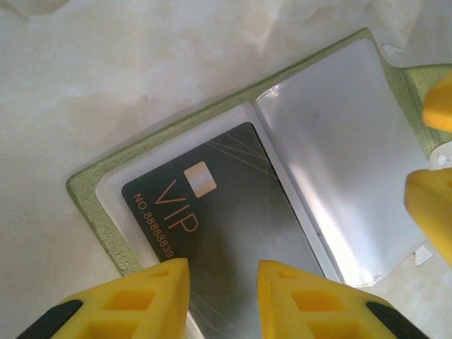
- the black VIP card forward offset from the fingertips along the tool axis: 0.6 inches
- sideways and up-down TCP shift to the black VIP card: Left: 0.2 inches and up: 0.6 inches
